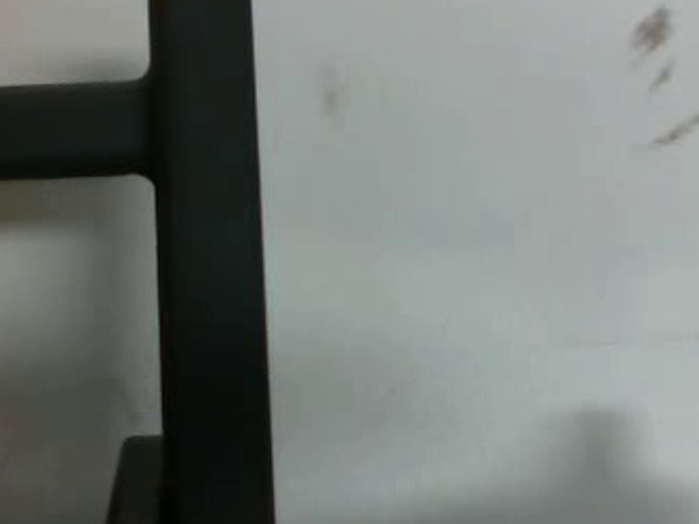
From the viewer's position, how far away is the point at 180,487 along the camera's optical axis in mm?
153

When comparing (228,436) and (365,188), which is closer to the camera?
(228,436)

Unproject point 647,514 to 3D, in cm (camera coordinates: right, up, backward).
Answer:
(5.0, -4.3, -21.8)

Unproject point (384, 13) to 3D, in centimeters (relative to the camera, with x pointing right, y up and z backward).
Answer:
(0.6, 4.5, -23.6)

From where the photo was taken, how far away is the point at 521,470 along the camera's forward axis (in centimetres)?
21.9

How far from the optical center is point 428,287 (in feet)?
0.74

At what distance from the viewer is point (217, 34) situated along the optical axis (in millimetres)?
172

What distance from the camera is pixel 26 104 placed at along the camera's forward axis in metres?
0.18

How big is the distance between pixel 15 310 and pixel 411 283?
2.78 inches

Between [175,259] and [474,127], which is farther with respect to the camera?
[474,127]

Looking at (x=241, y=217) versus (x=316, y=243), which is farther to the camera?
(x=316, y=243)

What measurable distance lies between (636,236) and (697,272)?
0.01 m

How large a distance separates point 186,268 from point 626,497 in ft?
0.32

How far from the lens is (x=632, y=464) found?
0.723 feet

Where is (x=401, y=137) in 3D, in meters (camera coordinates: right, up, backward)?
(0.009, 0.022, -0.231)

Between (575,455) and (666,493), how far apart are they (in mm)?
16

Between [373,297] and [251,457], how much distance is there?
73mm

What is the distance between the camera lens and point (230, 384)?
159 millimetres

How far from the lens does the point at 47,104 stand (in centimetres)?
17.8

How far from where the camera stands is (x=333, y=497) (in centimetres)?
21.8
